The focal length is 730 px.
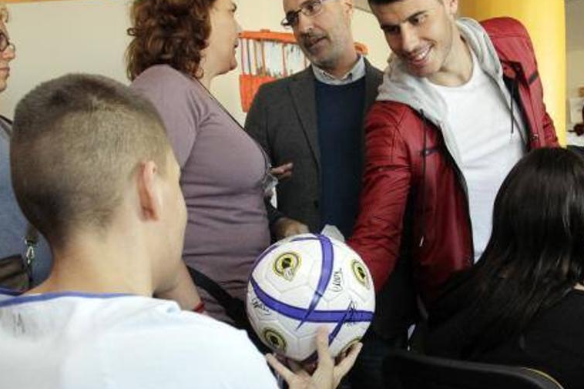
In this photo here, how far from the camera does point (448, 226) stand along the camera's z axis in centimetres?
206

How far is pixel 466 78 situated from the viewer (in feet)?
7.17

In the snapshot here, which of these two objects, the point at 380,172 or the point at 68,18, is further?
the point at 68,18

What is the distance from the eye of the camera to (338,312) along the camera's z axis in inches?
57.9

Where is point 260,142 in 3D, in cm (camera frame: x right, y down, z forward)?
(-11, -17, 247)

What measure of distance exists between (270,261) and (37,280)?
2.54 feet

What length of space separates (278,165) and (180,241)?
1445 mm

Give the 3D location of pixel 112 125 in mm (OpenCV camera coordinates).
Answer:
(-219, -84, 912)

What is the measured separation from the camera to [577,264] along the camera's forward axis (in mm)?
1506

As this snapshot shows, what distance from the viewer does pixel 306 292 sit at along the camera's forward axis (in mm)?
1465

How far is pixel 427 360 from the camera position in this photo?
1.48 m

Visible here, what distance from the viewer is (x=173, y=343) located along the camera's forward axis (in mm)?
719

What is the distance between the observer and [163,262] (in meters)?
0.93

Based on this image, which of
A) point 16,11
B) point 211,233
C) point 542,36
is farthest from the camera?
point 542,36

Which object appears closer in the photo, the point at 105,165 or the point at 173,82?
the point at 105,165

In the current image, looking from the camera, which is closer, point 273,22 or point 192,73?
point 192,73

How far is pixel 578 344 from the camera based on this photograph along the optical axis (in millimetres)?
1427

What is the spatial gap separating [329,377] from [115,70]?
263cm

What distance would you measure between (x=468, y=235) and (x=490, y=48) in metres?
0.56

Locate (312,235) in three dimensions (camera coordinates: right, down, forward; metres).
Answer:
(0.04, 0.09, 1.60)

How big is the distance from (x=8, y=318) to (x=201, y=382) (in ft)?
0.78

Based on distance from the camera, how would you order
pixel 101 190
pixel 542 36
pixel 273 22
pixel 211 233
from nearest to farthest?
pixel 101 190, pixel 211 233, pixel 542 36, pixel 273 22

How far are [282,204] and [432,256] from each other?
57 cm
